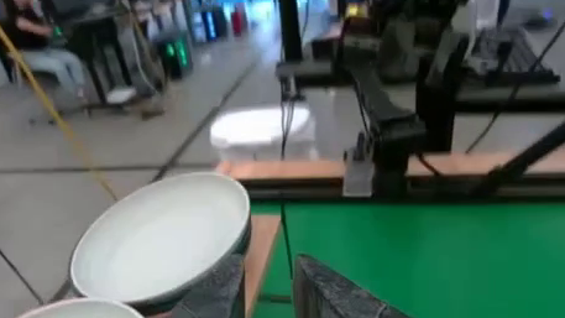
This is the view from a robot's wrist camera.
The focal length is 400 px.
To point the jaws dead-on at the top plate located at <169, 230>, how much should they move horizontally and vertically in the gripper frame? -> left by 7.9 centimetres; down by 10.9 centimetres
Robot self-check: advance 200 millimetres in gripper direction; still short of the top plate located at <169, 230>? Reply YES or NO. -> YES
